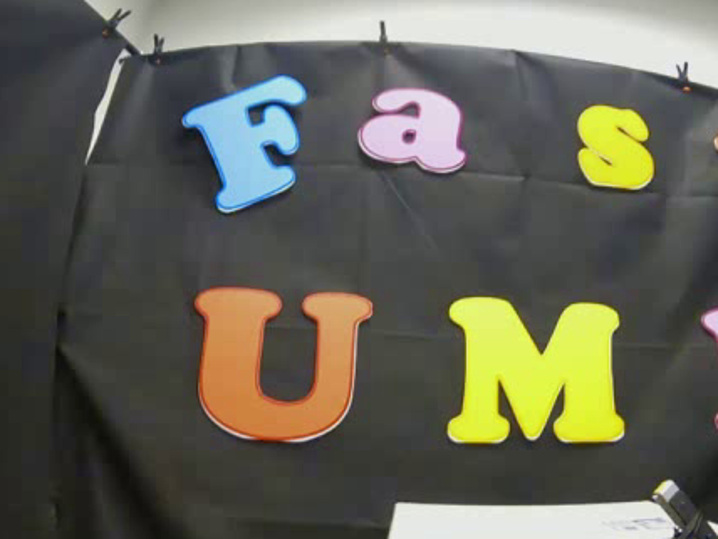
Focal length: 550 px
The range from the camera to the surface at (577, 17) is 132.8 centimetres.
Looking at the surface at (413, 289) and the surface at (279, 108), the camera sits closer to the surface at (413, 289).
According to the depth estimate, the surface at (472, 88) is 118.8 centimetres from the camera.
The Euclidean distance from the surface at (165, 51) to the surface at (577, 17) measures 113.7 centimetres.
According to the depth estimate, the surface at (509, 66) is 120.5 centimetres from the camera.
